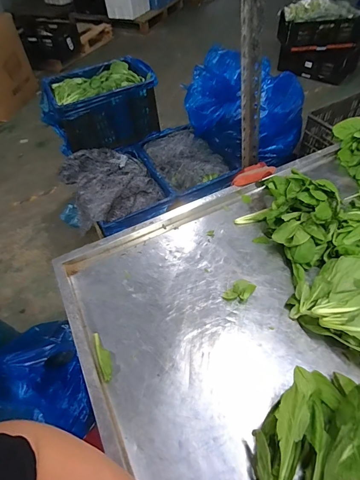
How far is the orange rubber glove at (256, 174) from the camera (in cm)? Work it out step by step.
Edge pixels: (231, 183), (276, 168)
Physical size ≈ 11.2 cm
Apparent size = √((276 - 231)² + (183 - 168)²) = 47 px
Focal length ≈ 300 px
Depth = focal length × physical size / apparent size = 300 × 11.2 / 47 = 71.5 cm
